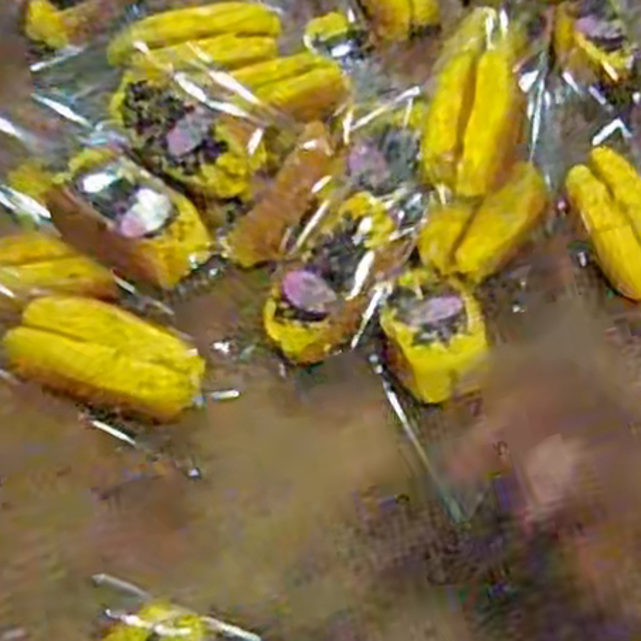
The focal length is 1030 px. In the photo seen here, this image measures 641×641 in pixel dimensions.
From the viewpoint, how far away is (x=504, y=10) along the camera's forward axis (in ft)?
2.756

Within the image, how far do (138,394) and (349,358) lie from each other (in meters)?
0.144

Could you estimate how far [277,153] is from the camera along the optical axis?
749 mm

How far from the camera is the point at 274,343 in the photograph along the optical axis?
71.0 centimetres

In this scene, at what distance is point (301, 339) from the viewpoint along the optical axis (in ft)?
2.311

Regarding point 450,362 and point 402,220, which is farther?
point 402,220

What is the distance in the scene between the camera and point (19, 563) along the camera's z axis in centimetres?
67.9

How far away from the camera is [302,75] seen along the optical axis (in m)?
0.761

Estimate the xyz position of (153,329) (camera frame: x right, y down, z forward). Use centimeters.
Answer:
(-11.3, 0.6, 72.5)

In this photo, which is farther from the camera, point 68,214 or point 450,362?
point 68,214

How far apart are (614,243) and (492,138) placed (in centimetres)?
11.5

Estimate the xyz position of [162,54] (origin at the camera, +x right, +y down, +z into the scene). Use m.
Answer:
(-0.117, -0.199, 0.781)

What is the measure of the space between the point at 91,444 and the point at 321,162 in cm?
25.8

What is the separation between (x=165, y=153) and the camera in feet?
2.466

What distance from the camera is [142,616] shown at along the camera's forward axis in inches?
23.63

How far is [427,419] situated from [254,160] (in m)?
0.223

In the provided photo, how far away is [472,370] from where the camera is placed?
66.7 centimetres

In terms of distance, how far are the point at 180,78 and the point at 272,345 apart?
21.0 centimetres

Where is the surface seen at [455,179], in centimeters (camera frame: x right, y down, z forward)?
(9.4, -9.8, 70.9)

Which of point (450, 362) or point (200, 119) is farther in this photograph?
point (200, 119)

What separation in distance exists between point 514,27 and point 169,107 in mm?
289
